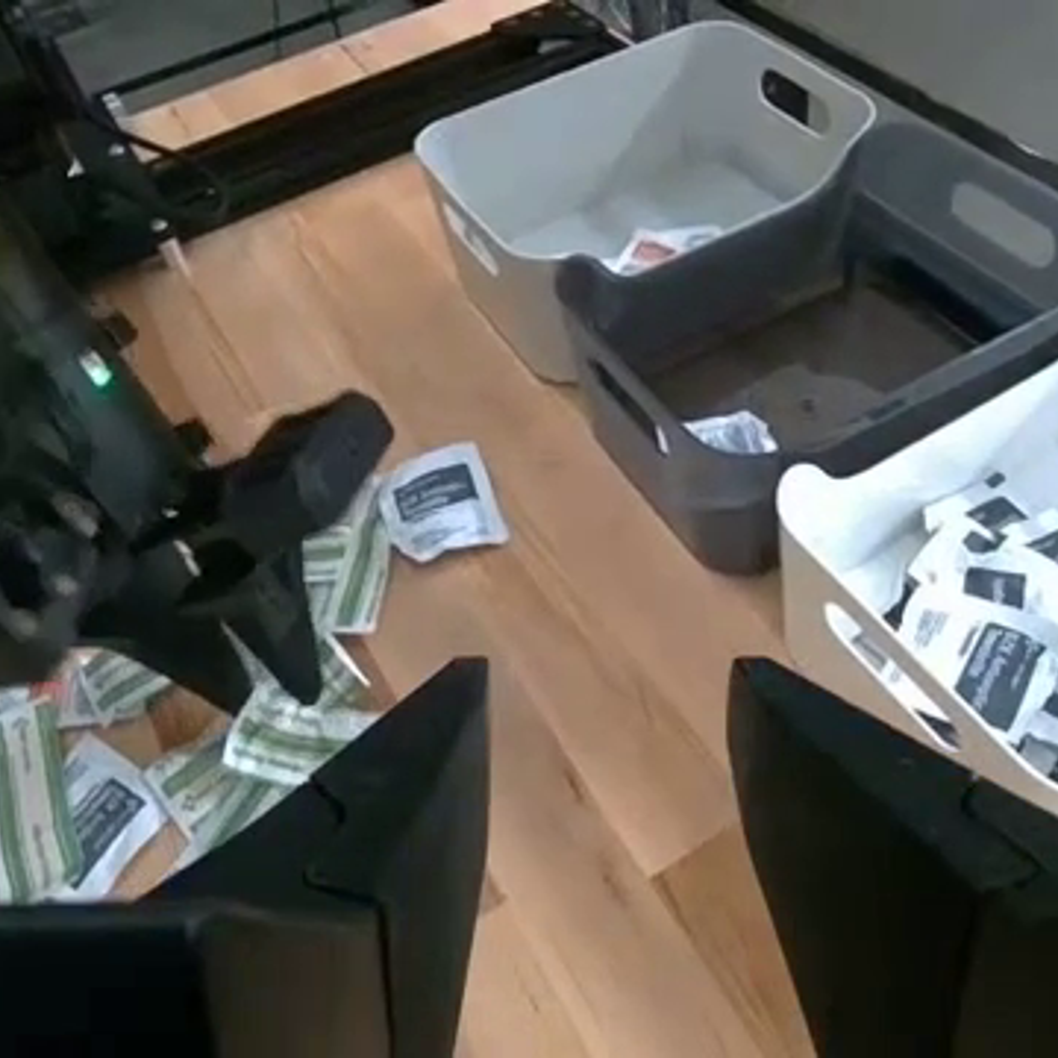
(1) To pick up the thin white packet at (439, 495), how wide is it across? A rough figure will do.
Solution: 5 centimeters
